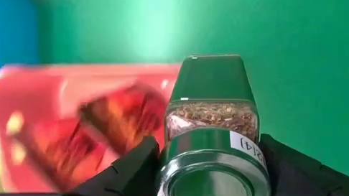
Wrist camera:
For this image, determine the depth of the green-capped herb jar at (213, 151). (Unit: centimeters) 7.7
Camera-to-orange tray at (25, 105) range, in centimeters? 23.7
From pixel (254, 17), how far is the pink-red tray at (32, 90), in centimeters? 24.0
